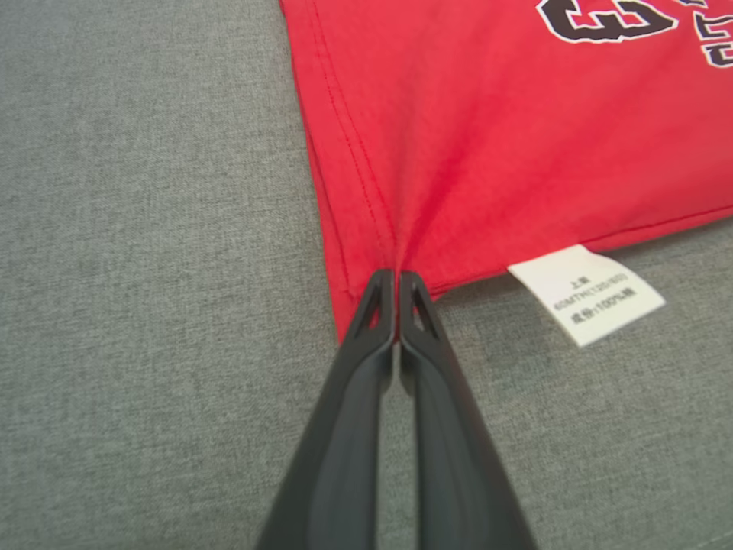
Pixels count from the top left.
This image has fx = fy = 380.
Which is nearest the camera out of pixel (142, 87) and pixel (676, 412)? Tell me briefly. -> Pixel (676, 412), by the look of it.
I want to know how far pixel (598, 354) is from the camera. Answer in meters. A rough figure will do. Tell me briefly. -> It's 0.13 meters away.
Tell me the distance from the camera to pixel (518, 321). Answer in meters. A rough figure will do. Tell me briefly. -> Its depth is about 0.14 meters.
What is the depth value of pixel (469, 300) (meters)? A rough figure will do. Tell me briefly. -> I'd say 0.14 meters.
Using depth, how far is pixel (598, 354) from pixel (518, 321) (meters)? A rough figure will do. Tell me briefly. -> ~0.03 meters
Where along the depth axis is pixel (292, 412), counting from the camera (meters)? A rough figure will do. Tell me briefly. -> Roughly 0.13 meters from the viewpoint.
Does pixel (725, 419) lie beyond 0.06 meters of the camera? (yes/no) -> Yes.
